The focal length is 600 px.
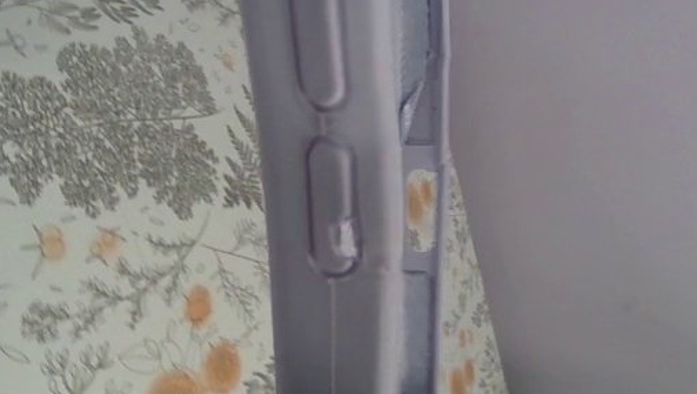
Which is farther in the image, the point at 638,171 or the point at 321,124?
the point at 638,171

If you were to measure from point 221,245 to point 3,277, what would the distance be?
0.133m

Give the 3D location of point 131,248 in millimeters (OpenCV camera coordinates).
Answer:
(-109, 26, 293)

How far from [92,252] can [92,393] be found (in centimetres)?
6.4

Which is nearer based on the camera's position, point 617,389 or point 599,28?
point 599,28

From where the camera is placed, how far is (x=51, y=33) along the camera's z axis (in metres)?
0.277

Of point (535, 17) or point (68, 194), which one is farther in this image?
point (535, 17)

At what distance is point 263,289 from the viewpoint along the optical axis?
14.83 inches

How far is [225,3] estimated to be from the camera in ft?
1.309

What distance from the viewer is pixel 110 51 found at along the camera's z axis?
0.306 m

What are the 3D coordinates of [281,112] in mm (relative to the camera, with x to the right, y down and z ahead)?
(-7, -9, 61)

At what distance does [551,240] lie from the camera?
0.750 metres

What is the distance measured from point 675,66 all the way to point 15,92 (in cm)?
65.1

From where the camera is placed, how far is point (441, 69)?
180mm

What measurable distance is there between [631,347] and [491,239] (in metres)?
0.210

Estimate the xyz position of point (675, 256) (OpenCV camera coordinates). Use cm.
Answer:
(37.2, 6.9, 69.4)

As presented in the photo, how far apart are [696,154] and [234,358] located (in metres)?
0.569

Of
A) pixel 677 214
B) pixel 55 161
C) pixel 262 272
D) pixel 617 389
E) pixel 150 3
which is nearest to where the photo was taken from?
pixel 55 161

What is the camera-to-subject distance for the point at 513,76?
739mm

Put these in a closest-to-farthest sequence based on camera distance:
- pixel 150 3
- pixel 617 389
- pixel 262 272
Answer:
pixel 150 3, pixel 262 272, pixel 617 389

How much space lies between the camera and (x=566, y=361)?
76.9cm

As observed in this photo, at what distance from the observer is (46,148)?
0.263m

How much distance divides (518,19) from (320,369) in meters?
0.727
